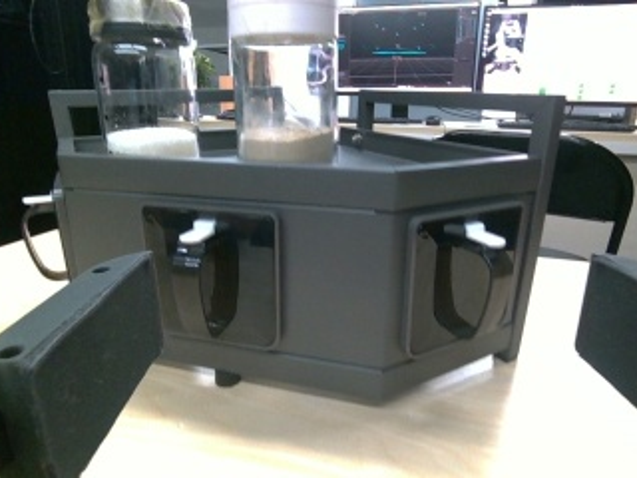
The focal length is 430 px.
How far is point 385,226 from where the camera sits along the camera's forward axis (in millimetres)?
201

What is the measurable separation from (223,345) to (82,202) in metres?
0.118

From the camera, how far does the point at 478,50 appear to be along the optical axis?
169.9 cm

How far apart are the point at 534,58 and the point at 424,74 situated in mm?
419

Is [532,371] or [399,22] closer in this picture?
[532,371]

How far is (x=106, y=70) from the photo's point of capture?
26.7cm

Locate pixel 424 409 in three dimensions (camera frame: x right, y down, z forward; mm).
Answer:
(60, 97, 244)

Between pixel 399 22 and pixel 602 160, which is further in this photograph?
pixel 399 22

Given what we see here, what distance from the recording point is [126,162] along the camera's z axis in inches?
9.31

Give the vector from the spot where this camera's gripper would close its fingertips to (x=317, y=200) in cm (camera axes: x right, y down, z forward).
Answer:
(-1.2, -2.5, 9.7)

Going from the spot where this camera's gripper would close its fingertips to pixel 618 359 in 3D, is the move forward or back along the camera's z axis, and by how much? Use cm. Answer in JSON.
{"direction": "back", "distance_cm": 2.9}

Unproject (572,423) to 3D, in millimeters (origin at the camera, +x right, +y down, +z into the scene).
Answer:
(139, 101, 232)

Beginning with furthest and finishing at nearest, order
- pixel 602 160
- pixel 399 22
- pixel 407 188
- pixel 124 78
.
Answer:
pixel 399 22
pixel 602 160
pixel 124 78
pixel 407 188

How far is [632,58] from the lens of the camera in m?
1.521

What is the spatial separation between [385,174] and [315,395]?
0.458ft

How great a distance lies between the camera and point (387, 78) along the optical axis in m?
1.859

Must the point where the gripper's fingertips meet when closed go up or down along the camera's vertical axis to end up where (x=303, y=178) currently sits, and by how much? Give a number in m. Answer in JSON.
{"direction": "up", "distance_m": 0.036}

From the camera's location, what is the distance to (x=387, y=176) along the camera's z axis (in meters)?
0.194

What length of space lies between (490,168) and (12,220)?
165.9 centimetres

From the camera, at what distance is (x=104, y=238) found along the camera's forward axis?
25.7 centimetres

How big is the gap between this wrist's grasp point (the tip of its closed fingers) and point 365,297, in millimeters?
106

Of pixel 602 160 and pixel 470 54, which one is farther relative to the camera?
pixel 470 54

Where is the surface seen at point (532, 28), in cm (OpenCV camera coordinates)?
(80.9, -79.5, 161.2)

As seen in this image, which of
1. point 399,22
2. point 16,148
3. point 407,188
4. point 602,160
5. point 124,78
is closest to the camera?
point 407,188

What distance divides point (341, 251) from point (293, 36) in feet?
0.377

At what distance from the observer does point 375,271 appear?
20.9 cm

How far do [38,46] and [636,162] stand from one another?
1.987 meters
